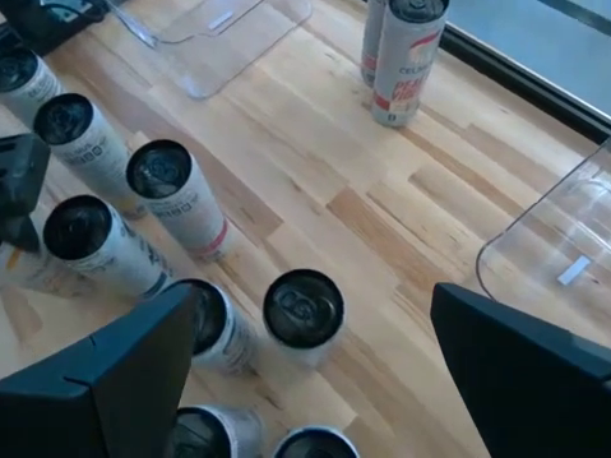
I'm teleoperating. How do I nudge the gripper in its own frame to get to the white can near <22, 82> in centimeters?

25.1 to the left, 4.9 up and 30.8 forward

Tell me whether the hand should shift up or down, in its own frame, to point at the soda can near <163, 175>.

down

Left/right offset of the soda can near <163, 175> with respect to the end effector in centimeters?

10.4 to the left

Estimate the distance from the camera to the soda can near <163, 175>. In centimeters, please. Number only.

32.9

